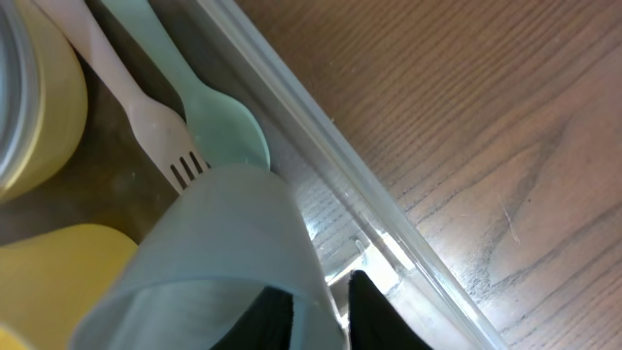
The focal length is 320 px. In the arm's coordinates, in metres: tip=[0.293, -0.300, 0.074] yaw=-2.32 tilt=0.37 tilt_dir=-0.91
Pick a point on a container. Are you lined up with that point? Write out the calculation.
Container: at (42, 79)
Going straight down, the gripper lands at: (303, 225)
Offset right in the picture: about -0.099 m
Offset up in the picture: about 0.067 m
Picture right, in the arm's axes = (cos(yaw), sin(yaw)) = (cos(-2.32), sin(-2.32)) = (-0.681, -0.732)
Picture up, in the arm's axes = (-sin(yaw), cos(yaw)) = (0.732, -0.681)
Move = offset right * picture right + offset up * picture up = -0.099 * (-0.681, -0.732) + 0.067 * (0.732, -0.681) = (0.116, 0.027) m
New position = tip + move = (0.293, -0.300) + (0.116, 0.027) = (0.409, -0.273) m
Distance to move = sqrt(0.116^2 + 0.027^2) = 0.119 m
Lined up (within 0.02 m)? 0.119 >= 0.02, so no
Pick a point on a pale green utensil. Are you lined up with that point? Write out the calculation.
Pale green utensil: at (224, 126)
Going straight down, the gripper lands at: (303, 225)
Offset right in the picture: about -0.042 m
Offset up in the picture: about 0.052 m
Picture right, in the arm's axes = (cos(yaw), sin(yaw)) = (cos(-2.32), sin(-2.32)) = (-0.681, -0.732)
Picture up, in the arm's axes = (-sin(yaw), cos(yaw)) = (0.732, -0.681)
Move = offset right * picture right + offset up * picture up = -0.042 * (-0.681, -0.732) + 0.052 * (0.732, -0.681) = (0.067, -0.005) m
New position = tip + move = (0.293, -0.300) + (0.067, -0.005) = (0.360, -0.305) m
Distance to move = sqrt(0.067^2 + (-0.005)^2) = 0.067 m
Lined up (within 0.02 m)? 0.067 >= 0.02, so no
